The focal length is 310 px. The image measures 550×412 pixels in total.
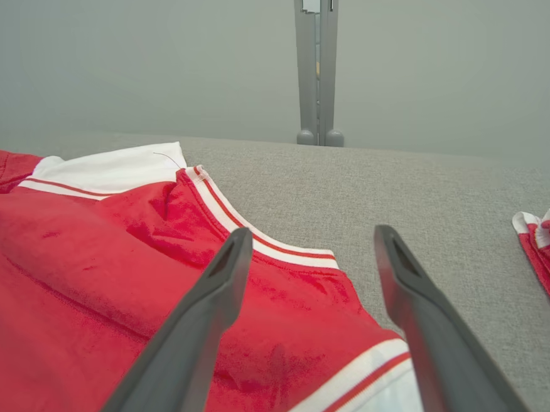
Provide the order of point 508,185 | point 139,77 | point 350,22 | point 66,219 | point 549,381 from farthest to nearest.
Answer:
point 139,77
point 350,22
point 508,185
point 66,219
point 549,381

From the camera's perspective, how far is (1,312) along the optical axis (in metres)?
0.213

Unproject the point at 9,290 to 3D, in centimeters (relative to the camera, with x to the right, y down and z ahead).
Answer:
(-18.9, 6.0, 22.8)

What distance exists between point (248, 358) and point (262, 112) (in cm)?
60.6

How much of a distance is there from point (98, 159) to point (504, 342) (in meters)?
0.377

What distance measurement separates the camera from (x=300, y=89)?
2.131 feet

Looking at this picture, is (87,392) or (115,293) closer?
(87,392)

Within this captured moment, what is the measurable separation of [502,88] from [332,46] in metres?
0.330

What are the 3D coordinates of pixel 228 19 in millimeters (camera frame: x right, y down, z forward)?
(-87, -352, 591)

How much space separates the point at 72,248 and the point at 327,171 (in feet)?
0.786

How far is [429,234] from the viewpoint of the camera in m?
0.248

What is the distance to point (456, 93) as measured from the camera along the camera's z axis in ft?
1.881

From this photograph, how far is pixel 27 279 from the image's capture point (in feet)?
0.763

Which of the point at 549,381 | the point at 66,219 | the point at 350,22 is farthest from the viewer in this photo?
the point at 350,22

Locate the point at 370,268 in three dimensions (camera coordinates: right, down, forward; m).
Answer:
(0.071, 0.047, 0.226)

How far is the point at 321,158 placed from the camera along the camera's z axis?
37.2cm

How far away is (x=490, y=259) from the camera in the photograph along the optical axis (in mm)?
223

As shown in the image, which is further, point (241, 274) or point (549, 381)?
point (549, 381)

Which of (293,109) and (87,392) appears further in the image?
(293,109)

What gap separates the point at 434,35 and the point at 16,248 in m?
0.644

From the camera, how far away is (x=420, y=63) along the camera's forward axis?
55.7 cm

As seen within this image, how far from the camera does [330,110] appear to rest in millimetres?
663

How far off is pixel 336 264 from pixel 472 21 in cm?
53.6
